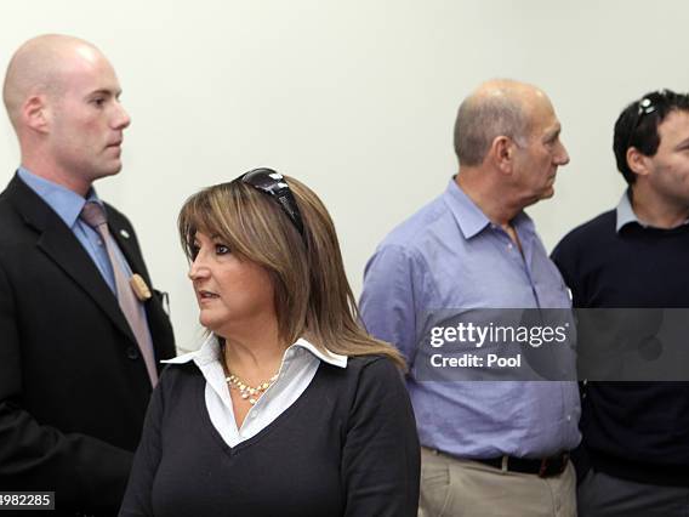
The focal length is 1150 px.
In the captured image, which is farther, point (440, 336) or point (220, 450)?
point (440, 336)

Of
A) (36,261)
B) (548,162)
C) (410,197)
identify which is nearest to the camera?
(36,261)

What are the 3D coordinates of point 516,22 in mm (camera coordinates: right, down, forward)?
(615, -845, 4119)

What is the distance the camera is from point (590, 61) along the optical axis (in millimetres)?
4203

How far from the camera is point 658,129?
3.63 metres

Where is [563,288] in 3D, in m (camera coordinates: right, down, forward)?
(0.64, 0.09, 3.35)

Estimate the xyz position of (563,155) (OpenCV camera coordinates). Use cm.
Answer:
(63, -30, 333)

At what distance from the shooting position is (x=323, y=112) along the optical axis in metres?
3.75

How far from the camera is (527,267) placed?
10.6 ft

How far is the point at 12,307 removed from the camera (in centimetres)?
255

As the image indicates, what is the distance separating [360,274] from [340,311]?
176cm

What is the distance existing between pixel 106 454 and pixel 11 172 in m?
1.09

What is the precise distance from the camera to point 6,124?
326 centimetres

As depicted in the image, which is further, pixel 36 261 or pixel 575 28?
pixel 575 28

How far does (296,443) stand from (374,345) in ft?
0.84

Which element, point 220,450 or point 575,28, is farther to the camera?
point 575,28

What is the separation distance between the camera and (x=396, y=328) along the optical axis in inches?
120

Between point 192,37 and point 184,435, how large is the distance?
175 cm

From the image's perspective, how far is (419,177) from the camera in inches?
155

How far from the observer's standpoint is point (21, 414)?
97.6 inches

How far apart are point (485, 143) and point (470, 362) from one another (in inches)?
25.7

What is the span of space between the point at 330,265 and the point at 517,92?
140 cm

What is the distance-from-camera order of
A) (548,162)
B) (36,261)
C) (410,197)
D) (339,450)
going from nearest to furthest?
1. (339,450)
2. (36,261)
3. (548,162)
4. (410,197)
